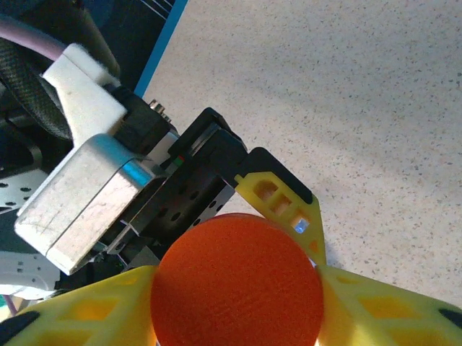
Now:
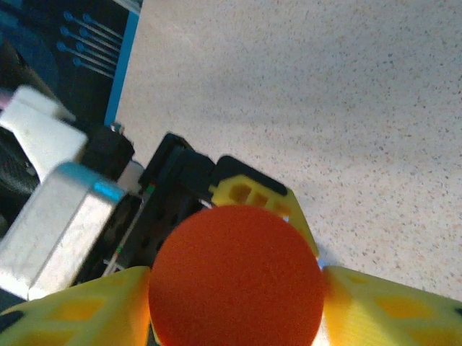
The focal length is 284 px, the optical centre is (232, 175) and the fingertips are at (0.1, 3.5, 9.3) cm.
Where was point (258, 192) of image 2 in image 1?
[283, 194]
